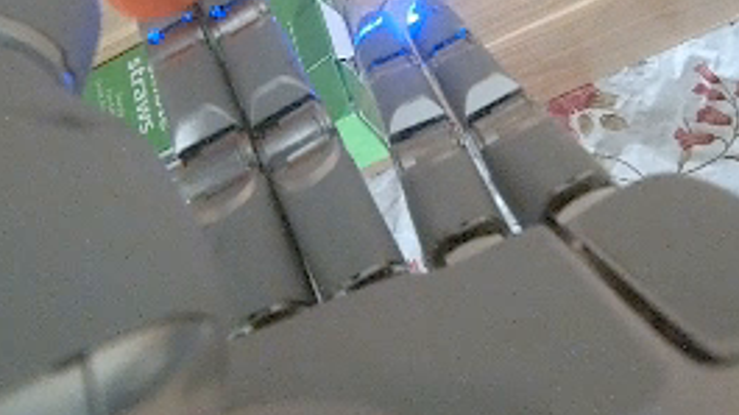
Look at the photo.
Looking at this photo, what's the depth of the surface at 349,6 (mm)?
304 mm.
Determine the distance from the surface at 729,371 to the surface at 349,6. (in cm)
27.1 cm.
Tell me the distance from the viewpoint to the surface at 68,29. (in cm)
8.2 cm.
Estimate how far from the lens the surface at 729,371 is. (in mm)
59 mm.
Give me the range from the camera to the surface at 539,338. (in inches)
2.6 in.
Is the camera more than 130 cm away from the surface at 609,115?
No.
